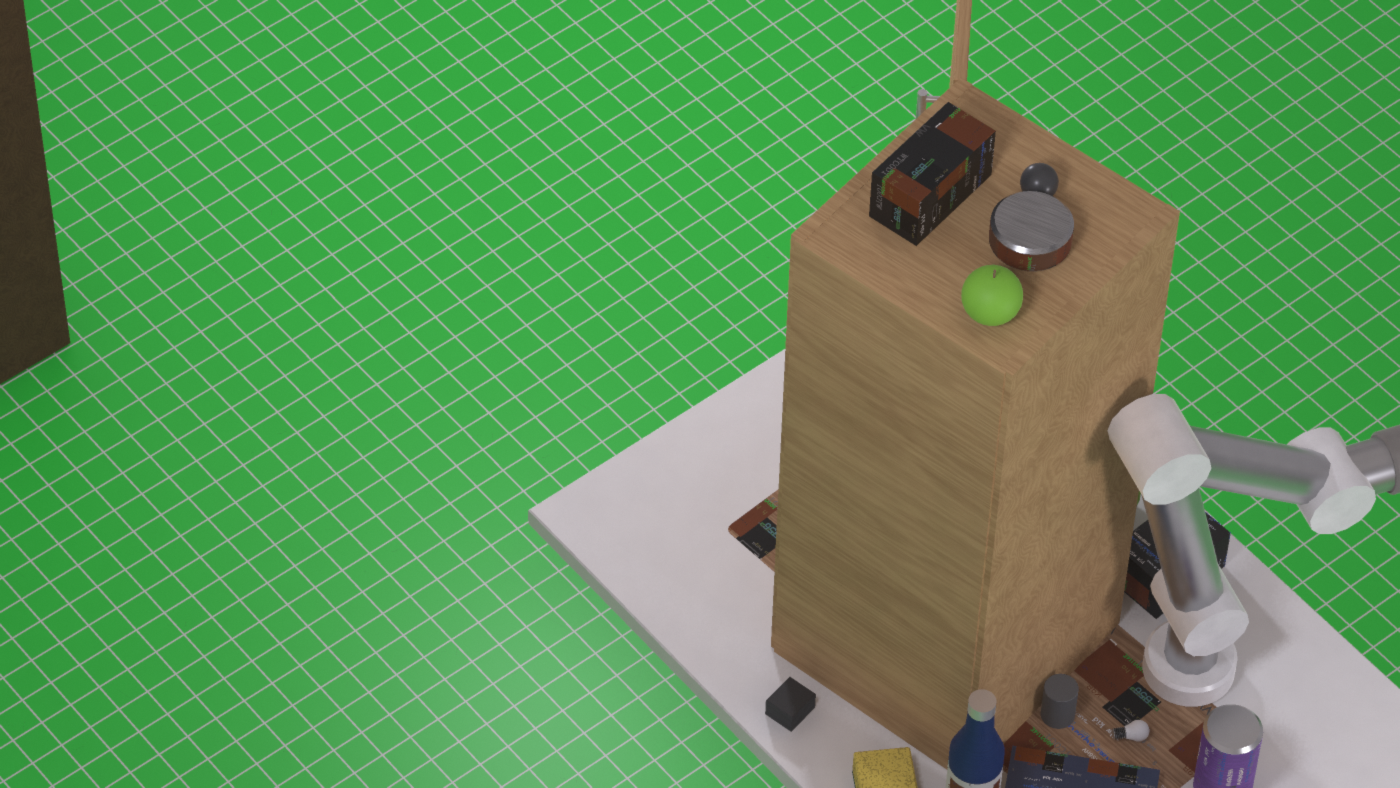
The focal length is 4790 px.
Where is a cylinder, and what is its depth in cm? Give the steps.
Pixel: (1059, 701)
Endpoints: (1055, 728), (1063, 674)
Size in the image = √((1063 - 1055)² + (728 - 674)²) = 55 px
Real size ≈ 6.3 cm
Depth = focal length × real size / size in the image = 4790 × 6.3 / 55 = 548.7 cm
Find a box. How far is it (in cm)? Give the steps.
Pixel: (932, 173)
Endpoints: (880, 222), (983, 124)
Size in the image = √((983 - 880)² + (222 - 124)²) = 142 px
Real size ≈ 14.5 cm
Depth = focal length × real size / size in the image = 4790 × 14.5 / 142 = 489.1 cm
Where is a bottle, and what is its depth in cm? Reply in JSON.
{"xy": [977, 747], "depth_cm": 517.7}
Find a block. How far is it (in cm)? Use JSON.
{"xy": [790, 704], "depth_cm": 537.9}
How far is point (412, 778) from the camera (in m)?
6.15
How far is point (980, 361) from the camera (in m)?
4.80
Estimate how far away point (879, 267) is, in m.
4.87
